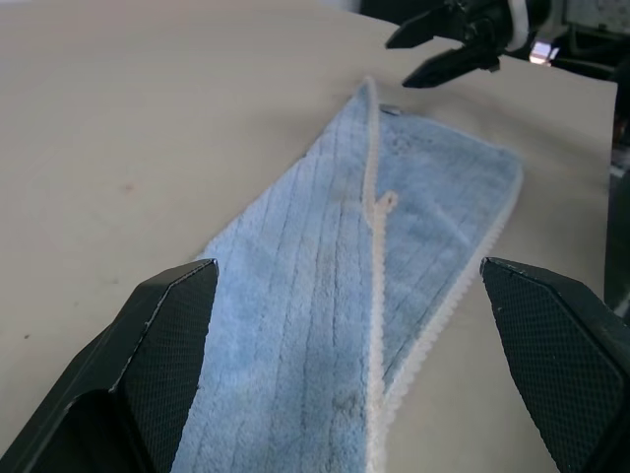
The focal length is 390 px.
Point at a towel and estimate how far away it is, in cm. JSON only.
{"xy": [348, 265], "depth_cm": 20.7}
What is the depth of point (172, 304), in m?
0.074
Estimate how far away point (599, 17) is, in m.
0.325
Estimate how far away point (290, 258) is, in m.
0.206
